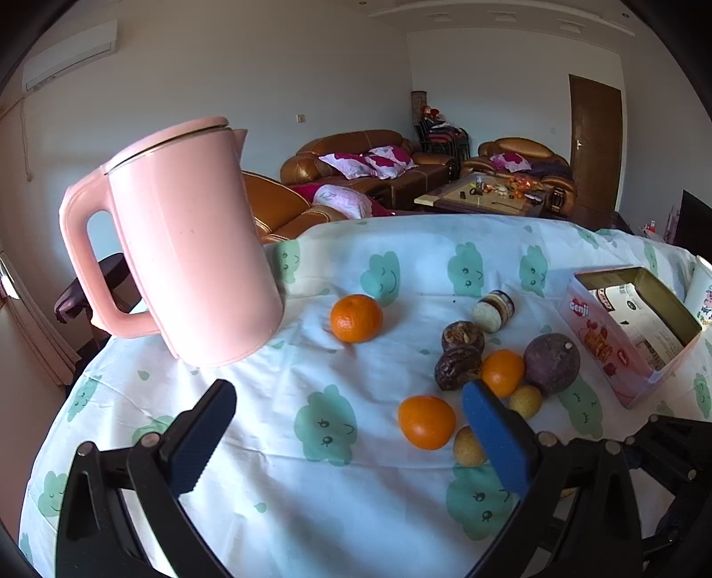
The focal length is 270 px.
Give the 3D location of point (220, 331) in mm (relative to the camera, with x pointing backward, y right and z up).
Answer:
(-226, -115, -24)

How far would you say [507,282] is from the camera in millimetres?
277

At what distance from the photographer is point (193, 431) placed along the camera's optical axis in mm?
68

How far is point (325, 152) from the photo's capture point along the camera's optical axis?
7.629 feet

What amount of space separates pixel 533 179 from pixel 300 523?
11.295 feet

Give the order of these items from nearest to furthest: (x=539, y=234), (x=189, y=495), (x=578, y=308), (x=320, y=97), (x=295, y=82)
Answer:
(x=189, y=495), (x=578, y=308), (x=539, y=234), (x=295, y=82), (x=320, y=97)

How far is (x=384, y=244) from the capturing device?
0.296 m

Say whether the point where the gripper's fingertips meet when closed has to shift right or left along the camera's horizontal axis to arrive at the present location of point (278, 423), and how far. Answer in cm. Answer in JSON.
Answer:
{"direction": "left", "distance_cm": 5.1}

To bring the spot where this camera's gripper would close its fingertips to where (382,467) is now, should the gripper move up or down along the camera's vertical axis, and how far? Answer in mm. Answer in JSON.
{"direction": "down", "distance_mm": 69}

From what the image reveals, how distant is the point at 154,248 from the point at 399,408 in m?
0.215

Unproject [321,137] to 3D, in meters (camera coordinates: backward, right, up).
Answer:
(-2.537, -0.291, 1.806)

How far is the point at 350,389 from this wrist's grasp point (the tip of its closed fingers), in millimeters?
79

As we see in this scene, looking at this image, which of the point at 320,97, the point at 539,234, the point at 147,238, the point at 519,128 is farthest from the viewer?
the point at 519,128

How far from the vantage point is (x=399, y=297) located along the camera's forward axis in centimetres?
29.2

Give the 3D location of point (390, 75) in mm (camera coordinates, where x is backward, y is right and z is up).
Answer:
(-2931, 635, 3388)

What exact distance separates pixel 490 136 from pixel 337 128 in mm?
2416

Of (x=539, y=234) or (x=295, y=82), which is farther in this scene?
(x=295, y=82)

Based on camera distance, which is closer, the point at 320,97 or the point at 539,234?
the point at 539,234

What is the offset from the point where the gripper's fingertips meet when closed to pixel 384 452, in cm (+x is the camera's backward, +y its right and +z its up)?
(-2.7, 2.4, -6.2)

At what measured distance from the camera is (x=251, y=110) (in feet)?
6.064

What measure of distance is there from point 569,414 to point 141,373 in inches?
15.25

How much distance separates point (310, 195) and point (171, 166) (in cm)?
124.2

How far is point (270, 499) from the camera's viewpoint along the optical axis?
0.135 meters

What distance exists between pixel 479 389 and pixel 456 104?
15.506 ft

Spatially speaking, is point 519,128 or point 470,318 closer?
point 470,318

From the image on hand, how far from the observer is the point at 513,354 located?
17.7cm

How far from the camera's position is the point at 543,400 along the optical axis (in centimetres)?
16.5
